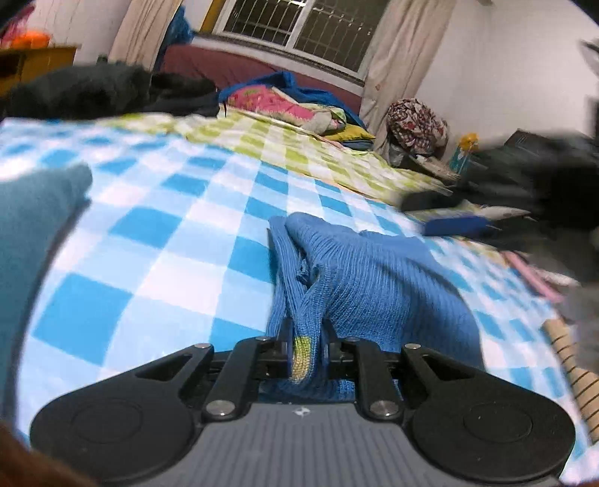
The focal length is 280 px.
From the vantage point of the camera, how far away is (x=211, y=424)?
0.053 metres

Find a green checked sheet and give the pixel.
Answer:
(300, 150)

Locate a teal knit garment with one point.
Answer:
[34,210]

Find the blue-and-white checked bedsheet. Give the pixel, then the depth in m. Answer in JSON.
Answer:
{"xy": [169, 232], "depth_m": 0.225}

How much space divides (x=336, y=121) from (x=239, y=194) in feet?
5.027

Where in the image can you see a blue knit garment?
[367, 277]

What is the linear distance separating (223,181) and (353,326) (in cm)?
28.5

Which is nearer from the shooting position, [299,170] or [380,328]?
[380,328]

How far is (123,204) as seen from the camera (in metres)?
0.234

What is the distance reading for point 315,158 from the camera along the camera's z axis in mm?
690

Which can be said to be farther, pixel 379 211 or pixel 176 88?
pixel 176 88

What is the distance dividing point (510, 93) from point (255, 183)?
1.967m

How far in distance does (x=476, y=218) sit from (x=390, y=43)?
224.5cm

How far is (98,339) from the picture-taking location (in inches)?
4.81

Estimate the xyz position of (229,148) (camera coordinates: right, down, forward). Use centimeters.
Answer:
(-14.3, -22.1, 50.8)

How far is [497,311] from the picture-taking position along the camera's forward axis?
378 millimetres

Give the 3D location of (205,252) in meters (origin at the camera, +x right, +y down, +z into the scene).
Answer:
(-0.080, -0.007, 0.222)

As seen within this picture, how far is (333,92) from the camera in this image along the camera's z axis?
1804 millimetres

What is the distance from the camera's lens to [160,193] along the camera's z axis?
0.276 meters

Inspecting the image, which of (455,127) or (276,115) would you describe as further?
(455,127)

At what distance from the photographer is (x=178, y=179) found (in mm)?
317

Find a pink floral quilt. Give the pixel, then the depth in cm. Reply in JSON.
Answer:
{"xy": [277, 103], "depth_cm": 152.1}
